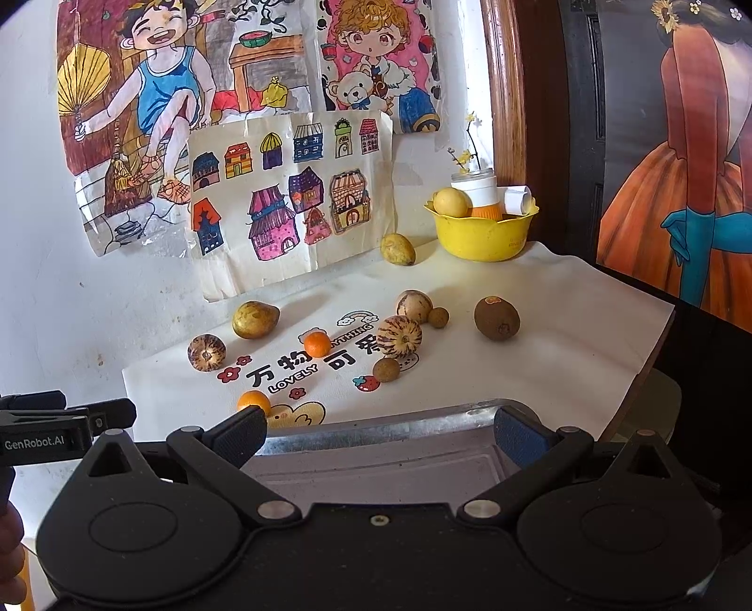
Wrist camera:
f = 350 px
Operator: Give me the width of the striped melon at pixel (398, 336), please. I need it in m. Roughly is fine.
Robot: 0.05 m
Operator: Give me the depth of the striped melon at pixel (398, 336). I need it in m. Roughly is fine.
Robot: 0.40 m
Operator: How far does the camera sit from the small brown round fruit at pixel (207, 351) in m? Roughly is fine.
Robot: 0.41 m
